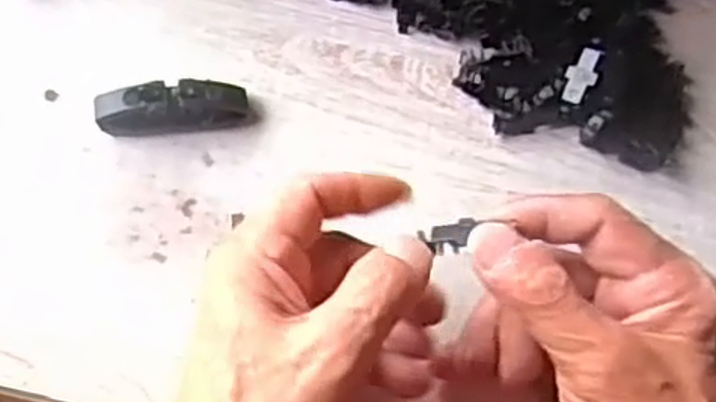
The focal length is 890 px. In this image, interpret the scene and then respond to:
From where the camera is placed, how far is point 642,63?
0.467 m

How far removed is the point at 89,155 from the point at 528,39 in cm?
22.5

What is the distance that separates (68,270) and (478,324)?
0.574ft

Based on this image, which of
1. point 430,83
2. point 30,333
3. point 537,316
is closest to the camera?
point 537,316

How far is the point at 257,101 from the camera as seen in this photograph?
0.434 m

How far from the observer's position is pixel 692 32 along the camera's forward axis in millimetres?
514

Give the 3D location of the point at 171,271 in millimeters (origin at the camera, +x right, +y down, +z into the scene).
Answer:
(-84, 32, 395)

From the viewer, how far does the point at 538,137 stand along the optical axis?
466 mm

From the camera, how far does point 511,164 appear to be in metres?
0.455

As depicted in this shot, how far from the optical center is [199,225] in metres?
0.403

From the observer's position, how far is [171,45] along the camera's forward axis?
17.21 inches

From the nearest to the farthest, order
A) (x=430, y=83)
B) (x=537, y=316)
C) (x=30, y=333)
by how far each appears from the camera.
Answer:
(x=537, y=316), (x=30, y=333), (x=430, y=83)

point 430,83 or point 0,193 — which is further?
point 430,83

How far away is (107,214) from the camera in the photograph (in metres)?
0.397

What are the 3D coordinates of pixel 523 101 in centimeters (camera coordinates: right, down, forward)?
(7.8, -5.0, 46.2)

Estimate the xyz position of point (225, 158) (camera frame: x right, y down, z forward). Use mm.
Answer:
(-63, -20, 419)

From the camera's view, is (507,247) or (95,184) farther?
(95,184)

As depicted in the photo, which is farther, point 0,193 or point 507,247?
point 0,193

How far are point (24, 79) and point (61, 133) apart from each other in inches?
1.37

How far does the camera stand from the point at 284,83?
0.443 meters

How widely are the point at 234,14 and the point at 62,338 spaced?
18.7 cm

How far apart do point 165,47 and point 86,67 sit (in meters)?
0.041

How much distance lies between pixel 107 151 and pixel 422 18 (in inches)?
7.03
